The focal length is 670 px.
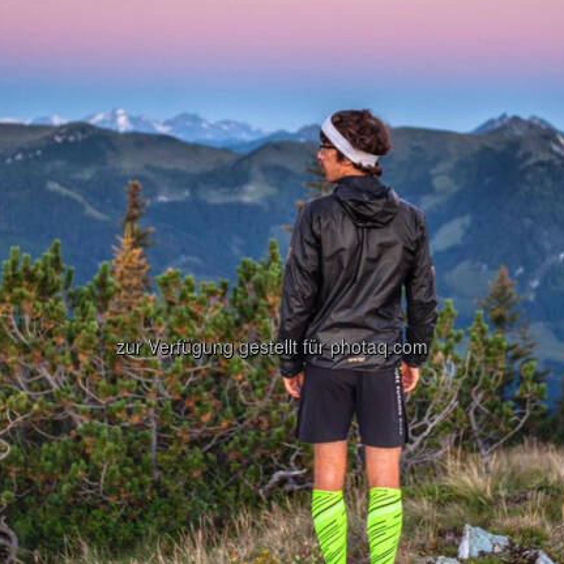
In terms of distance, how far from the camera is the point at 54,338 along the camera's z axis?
819 cm

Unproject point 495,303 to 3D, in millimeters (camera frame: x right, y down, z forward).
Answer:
(13252, 1322, 41740)

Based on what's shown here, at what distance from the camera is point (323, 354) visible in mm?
3879

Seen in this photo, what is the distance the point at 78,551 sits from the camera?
306 inches

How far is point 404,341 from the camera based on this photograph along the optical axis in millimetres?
4170

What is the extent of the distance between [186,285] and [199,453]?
1948 millimetres

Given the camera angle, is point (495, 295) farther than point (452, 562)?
Yes

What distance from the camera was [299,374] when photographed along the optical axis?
4120mm

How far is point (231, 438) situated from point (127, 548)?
1.79 metres

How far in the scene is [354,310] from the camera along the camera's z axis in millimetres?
3838

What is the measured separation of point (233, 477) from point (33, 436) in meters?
3.34

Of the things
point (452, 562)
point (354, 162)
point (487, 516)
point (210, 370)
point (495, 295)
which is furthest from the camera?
point (495, 295)

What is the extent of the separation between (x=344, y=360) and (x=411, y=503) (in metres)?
2.87

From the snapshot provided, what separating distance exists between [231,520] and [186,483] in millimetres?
821

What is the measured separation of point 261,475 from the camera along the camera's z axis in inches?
318

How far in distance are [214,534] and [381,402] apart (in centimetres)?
357

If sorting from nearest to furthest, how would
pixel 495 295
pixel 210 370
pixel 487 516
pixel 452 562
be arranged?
1. pixel 452 562
2. pixel 487 516
3. pixel 210 370
4. pixel 495 295

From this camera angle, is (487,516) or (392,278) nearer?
(392,278)

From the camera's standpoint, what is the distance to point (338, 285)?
3.85m

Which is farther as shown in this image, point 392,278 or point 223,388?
point 223,388

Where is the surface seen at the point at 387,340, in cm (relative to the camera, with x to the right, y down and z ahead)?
(61, 34, 392)

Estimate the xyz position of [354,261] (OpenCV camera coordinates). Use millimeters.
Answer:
(412, -116, 3807)

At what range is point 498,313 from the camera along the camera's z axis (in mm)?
40363
